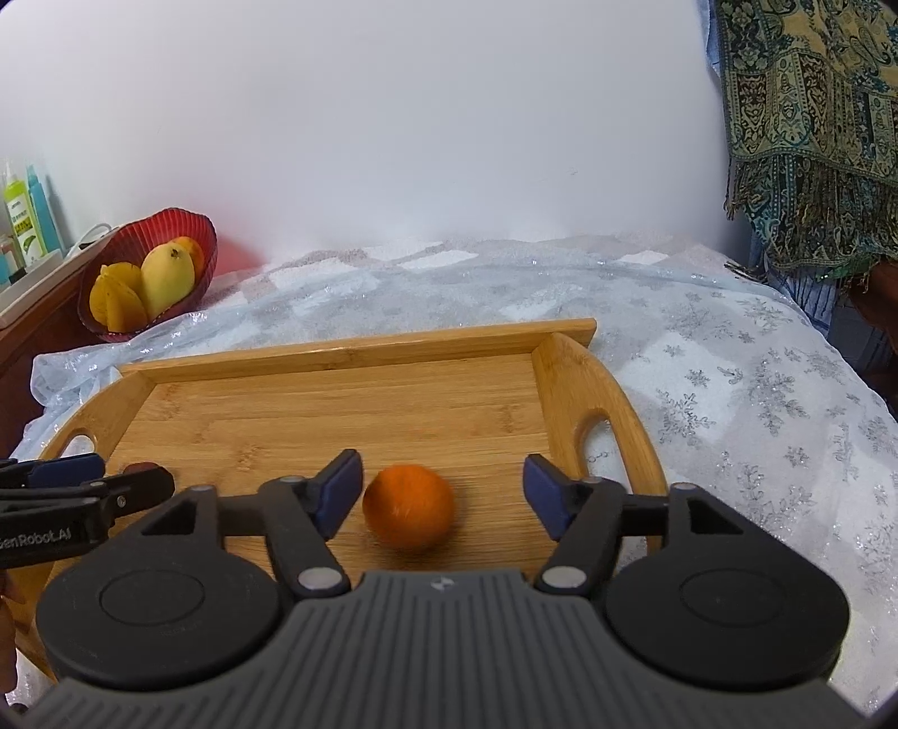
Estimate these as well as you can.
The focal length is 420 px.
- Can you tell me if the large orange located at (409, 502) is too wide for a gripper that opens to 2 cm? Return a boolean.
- true
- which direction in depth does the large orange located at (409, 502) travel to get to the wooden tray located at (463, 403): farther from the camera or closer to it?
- farther
